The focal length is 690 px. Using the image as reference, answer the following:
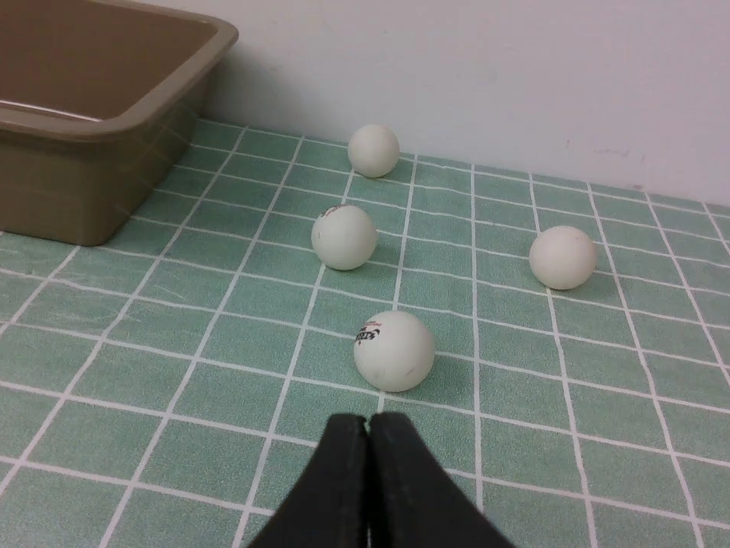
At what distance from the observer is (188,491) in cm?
28.6

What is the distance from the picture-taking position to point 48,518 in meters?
0.27

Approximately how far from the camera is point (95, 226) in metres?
0.41

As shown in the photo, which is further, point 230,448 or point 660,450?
point 660,450

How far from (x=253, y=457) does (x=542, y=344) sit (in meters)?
0.18

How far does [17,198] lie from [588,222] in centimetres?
39.5

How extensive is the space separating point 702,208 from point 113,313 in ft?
1.54

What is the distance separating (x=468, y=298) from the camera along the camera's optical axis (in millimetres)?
430

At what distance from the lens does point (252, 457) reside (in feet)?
1.00

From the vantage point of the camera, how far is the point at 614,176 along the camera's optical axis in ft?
1.93

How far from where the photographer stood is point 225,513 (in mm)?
280

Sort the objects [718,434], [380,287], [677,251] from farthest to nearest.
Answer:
[677,251]
[380,287]
[718,434]

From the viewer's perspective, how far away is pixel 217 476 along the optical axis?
0.29 metres

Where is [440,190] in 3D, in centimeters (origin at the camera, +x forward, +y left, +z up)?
(54.4, -5.9, 6.5)

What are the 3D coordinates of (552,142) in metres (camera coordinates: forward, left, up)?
(0.577, -0.154, 0.108)

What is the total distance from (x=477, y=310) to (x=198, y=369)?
172 millimetres

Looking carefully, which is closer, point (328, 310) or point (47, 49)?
point (328, 310)
